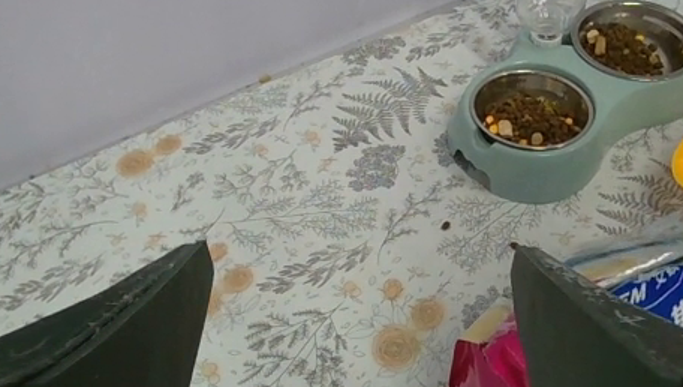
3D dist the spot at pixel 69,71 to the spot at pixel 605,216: 55 cm
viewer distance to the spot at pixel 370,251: 60 cm
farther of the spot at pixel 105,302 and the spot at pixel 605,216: The spot at pixel 605,216
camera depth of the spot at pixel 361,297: 57 cm
